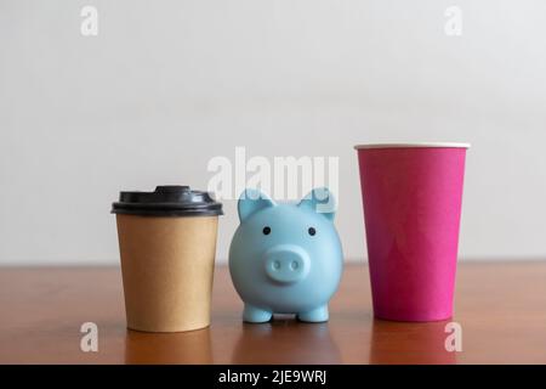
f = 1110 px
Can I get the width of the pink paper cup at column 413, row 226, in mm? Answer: 73 millimetres
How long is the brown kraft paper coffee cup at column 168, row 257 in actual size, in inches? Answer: 4.3 inches
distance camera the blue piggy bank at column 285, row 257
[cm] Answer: 84.3 centimetres
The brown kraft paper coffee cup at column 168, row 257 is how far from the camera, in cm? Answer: 83.4 centimetres
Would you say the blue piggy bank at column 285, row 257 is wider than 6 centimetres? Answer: Yes
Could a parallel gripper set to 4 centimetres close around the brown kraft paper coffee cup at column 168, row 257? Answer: No
